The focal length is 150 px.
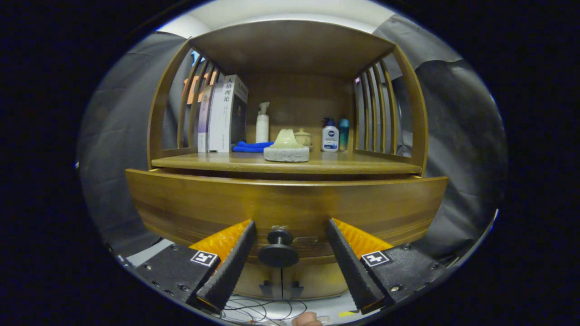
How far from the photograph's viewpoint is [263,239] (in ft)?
0.47

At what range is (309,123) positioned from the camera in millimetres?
563

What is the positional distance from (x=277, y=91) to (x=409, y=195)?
0.60 meters

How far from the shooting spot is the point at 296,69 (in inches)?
17.96

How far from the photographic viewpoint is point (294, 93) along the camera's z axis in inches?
21.06

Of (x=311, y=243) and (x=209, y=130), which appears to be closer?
(x=311, y=243)

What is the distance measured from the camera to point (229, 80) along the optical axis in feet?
1.10

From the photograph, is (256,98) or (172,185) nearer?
(172,185)

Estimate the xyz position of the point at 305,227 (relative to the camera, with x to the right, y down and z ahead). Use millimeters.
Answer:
(12, 77, 143)

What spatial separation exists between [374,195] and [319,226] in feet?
0.24

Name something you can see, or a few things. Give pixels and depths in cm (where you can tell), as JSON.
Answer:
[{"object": "countertop", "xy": [217, 161]}, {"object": "knob", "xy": [278, 251], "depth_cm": 10.2}, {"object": "soft blue cloth", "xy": [251, 146], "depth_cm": 40.0}, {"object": "drawer", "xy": [181, 203], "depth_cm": 13.3}, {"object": "cabinet", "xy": [290, 49]}]

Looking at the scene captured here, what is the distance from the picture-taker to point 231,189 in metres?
0.13

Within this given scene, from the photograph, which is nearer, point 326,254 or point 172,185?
point 172,185

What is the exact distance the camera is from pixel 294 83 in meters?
0.52

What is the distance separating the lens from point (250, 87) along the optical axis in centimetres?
51.4

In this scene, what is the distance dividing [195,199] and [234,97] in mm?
365

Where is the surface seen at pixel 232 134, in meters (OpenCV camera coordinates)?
(-0.181, -0.103, 0.391)

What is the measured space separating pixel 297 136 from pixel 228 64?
42.9cm
